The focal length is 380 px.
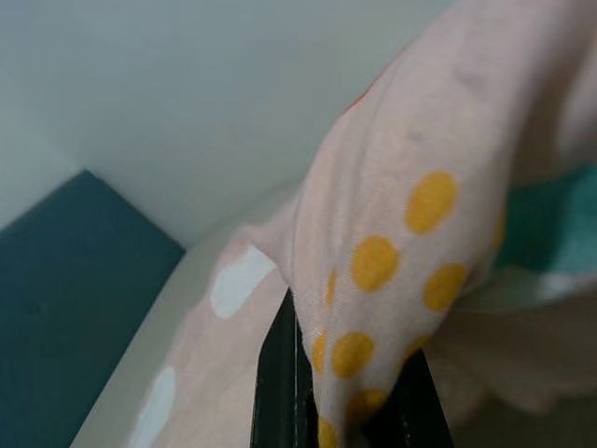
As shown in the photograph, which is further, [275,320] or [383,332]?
[275,320]

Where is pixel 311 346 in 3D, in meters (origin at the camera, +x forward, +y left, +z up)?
(0.065, -0.002, -0.022)

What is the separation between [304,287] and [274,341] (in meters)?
0.014

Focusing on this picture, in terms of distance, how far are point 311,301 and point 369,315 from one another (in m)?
0.013

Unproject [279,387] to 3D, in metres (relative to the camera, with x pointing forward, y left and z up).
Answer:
(0.066, 0.003, -0.030)

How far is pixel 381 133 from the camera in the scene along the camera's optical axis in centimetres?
6.5

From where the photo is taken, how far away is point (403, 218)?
5.8cm

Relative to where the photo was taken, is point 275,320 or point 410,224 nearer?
point 410,224

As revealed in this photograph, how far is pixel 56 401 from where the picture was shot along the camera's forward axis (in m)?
0.858

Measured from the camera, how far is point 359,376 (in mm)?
60

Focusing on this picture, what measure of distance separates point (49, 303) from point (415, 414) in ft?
3.563

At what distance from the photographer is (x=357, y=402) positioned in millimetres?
61

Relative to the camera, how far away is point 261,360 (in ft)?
0.245

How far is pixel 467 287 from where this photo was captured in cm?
6.6

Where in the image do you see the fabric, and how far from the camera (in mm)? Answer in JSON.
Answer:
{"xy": [373, 270], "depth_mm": 59}

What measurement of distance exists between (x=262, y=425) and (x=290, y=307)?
0.025 meters

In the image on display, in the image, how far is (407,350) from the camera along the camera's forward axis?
60mm
